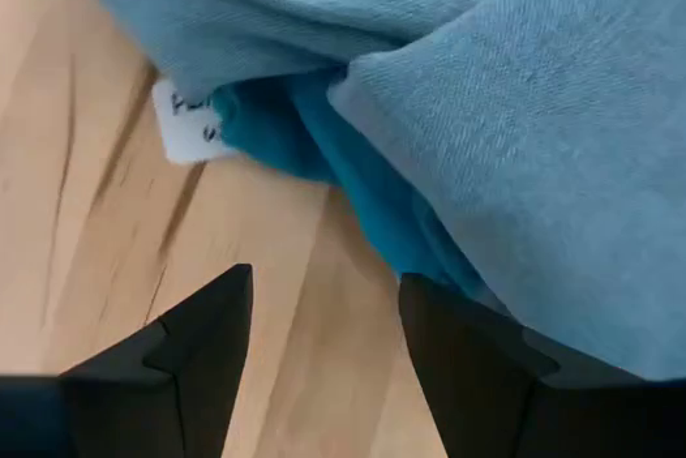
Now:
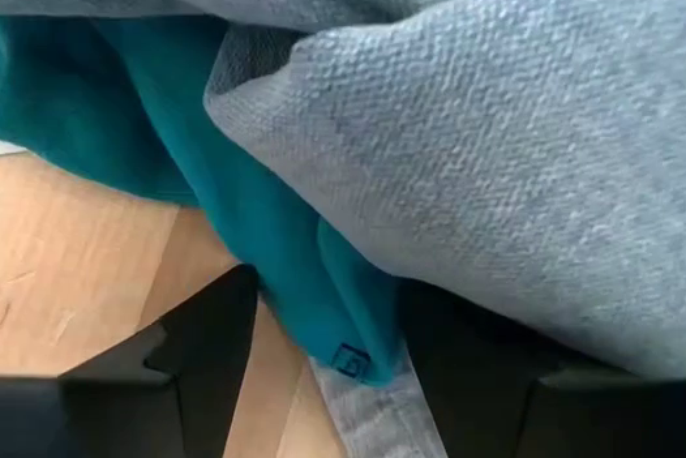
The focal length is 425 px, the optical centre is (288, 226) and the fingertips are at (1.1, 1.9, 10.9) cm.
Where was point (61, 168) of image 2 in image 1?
[260, 162]
